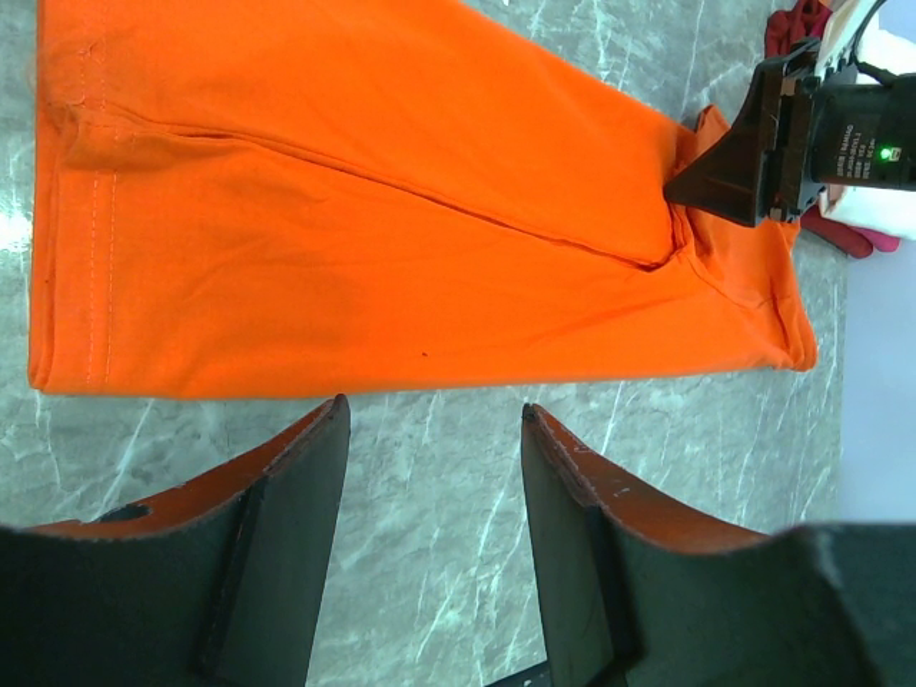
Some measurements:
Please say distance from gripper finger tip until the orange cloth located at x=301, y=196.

About 14.7 cm

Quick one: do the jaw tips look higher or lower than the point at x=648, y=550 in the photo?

Higher

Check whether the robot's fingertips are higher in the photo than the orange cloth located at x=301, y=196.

No

